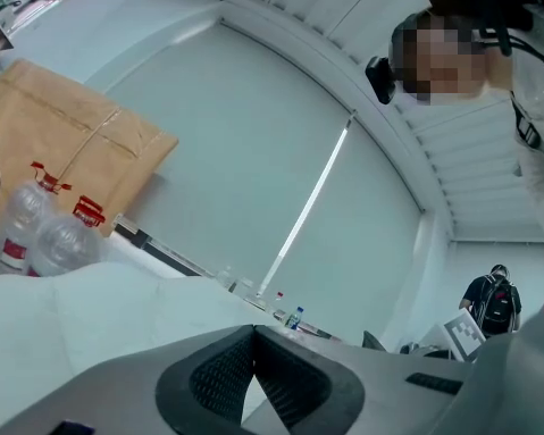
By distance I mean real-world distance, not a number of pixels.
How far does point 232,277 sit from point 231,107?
1291 millimetres

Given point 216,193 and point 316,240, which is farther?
point 316,240

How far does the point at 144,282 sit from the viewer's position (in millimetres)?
357

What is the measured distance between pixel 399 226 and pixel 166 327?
2.564 meters

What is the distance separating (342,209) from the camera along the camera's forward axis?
1.577 meters

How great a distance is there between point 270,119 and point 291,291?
1.415m

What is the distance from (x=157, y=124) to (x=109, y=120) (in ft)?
1.207

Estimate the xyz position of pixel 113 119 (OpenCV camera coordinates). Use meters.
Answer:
(-0.853, -0.587, 0.674)

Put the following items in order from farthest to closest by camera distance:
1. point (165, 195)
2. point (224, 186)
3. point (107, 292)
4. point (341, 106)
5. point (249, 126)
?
point (341, 106) > point (249, 126) > point (224, 186) > point (165, 195) > point (107, 292)

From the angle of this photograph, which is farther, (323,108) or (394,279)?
(394,279)

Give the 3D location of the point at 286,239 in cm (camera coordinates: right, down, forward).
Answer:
(11.3, 16.2, 129.3)

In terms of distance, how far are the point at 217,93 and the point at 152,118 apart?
550mm

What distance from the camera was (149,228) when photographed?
90.4cm

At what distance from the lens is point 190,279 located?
0.467 metres

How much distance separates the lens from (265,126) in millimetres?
1357

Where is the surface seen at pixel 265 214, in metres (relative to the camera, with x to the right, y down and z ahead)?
(-0.049, -0.026, 1.246)

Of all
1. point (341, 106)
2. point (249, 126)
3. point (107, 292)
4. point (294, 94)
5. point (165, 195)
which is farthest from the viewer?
point (341, 106)

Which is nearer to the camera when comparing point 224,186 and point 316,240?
point 224,186

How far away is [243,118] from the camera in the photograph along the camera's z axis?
4.224 feet

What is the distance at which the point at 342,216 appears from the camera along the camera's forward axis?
5.145 ft

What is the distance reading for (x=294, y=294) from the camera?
4.147 ft

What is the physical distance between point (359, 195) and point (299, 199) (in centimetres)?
75.8

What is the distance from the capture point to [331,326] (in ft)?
4.551
